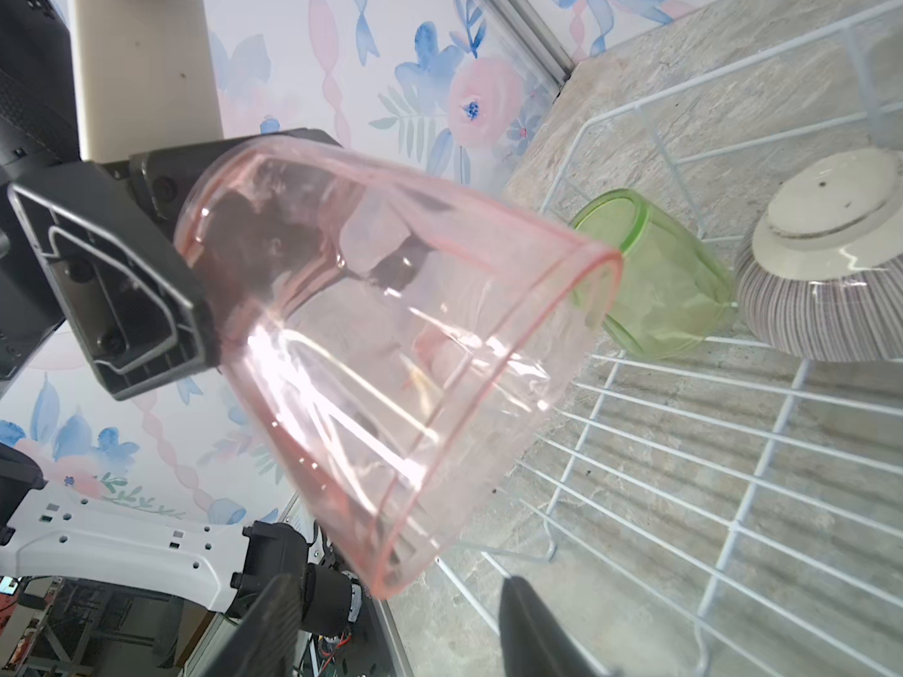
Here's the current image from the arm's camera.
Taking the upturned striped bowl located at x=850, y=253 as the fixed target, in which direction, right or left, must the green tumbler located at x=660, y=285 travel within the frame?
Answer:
right
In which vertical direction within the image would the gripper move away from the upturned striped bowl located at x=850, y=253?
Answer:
down
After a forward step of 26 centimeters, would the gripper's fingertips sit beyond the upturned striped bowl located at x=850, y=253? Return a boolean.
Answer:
true
